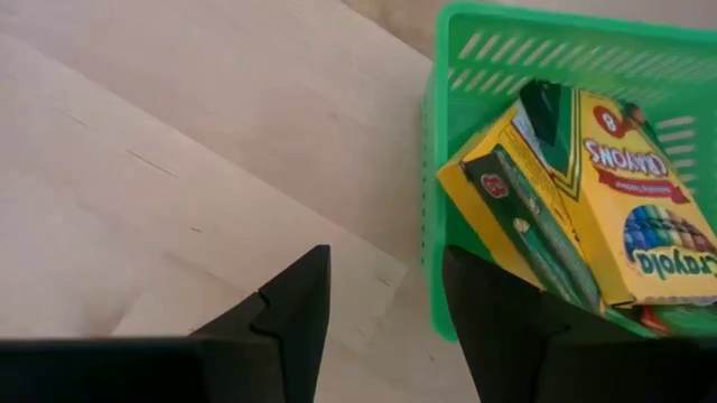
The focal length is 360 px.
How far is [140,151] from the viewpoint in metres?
0.16

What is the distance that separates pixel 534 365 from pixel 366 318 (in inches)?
4.51

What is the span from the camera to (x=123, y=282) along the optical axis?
0.513ft

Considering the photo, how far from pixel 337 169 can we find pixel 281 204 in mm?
30

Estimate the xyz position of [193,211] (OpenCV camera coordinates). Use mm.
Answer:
(-73, 5, 162)

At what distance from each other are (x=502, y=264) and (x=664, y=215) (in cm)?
9.0

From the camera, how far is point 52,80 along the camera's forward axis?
0.509 ft

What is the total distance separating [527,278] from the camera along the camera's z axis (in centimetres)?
10.9

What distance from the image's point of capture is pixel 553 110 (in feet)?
0.50

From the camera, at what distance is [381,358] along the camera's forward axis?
0.17 metres

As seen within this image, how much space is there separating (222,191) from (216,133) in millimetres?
26

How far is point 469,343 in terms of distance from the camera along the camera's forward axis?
88 millimetres

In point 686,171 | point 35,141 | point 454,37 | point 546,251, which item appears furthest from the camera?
point 686,171

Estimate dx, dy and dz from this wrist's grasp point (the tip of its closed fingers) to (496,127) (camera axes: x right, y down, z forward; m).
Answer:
(0.043, -0.047, 0.030)

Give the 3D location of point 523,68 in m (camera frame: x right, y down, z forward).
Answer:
(0.070, -0.056, 0.153)

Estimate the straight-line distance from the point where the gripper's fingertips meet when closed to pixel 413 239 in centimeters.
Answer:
6.8

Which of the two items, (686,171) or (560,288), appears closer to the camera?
(560,288)

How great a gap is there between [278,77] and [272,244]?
7.7 centimetres

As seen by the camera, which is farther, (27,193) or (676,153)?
(676,153)

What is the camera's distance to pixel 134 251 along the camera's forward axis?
15.7 cm

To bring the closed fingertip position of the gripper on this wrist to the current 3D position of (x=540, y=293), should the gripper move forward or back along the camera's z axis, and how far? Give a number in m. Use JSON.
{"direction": "back", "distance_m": 0.035}

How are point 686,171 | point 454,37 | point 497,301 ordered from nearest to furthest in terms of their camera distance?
1. point 497,301
2. point 454,37
3. point 686,171

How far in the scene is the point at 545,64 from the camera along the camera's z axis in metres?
0.15

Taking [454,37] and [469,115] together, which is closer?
[454,37]

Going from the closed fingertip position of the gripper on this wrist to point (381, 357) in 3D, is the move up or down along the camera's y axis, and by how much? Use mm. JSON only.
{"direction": "down", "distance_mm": 56}

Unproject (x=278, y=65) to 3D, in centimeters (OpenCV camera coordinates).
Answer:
(-3.7, -6.3, 16.9)

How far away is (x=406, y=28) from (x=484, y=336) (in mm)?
151
